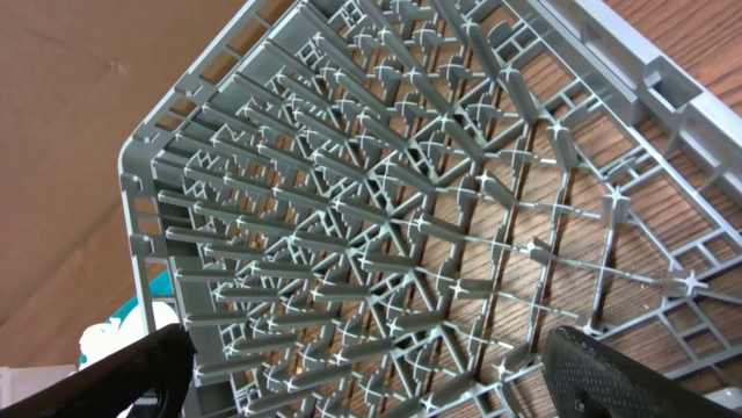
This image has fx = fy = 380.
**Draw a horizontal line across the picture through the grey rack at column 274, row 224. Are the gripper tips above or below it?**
below

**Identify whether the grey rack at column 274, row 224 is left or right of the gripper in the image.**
left

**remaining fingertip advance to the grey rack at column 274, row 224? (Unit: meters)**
0.275

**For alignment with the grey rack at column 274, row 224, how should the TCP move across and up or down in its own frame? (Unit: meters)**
0.099 to the left and 0.107 down

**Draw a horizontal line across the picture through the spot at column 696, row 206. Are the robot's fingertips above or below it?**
below

